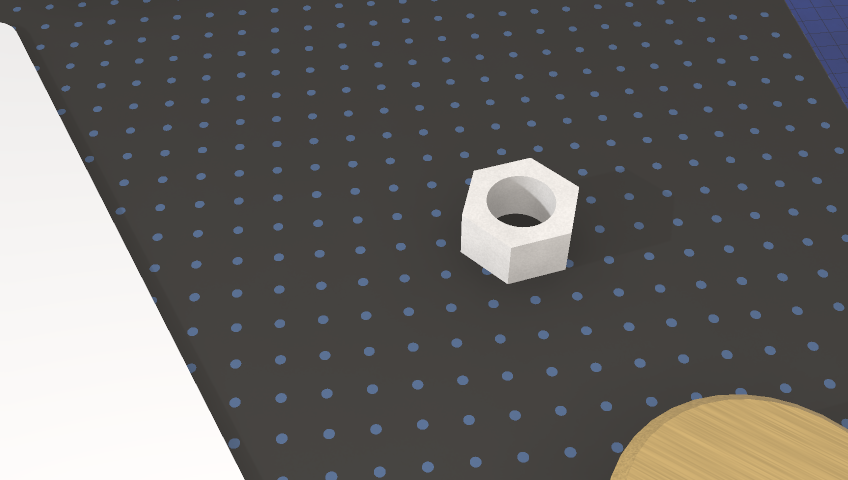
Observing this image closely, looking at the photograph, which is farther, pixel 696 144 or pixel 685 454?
pixel 696 144

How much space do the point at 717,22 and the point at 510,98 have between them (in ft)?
0.360

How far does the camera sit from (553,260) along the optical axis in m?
0.344

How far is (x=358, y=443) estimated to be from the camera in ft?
1.005

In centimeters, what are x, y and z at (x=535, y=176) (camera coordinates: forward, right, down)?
(35.3, 4.0, -2.3)

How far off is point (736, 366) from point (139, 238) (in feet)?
0.713

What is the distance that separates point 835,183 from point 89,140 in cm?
29.7

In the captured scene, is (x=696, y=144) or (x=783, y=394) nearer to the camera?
(x=783, y=394)

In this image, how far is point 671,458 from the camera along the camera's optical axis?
10.39 inches

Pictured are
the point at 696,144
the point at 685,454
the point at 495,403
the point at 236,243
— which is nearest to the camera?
the point at 685,454

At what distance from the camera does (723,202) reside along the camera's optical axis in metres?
0.372

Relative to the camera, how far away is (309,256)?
35.6 centimetres

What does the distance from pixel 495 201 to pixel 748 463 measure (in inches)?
5.36

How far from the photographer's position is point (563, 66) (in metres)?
0.424

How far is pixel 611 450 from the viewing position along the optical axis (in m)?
0.304

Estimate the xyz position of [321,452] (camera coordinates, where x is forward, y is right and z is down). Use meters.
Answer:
(0.304, -0.032, 0.066)

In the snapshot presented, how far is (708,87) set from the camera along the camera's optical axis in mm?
415

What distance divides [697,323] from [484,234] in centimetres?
7.9

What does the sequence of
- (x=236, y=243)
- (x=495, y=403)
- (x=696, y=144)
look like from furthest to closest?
(x=696, y=144) > (x=236, y=243) > (x=495, y=403)

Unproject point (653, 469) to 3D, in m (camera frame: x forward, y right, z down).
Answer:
(0.262, 0.062, 0.062)

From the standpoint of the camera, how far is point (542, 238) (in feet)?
1.096

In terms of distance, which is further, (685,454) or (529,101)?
(529,101)
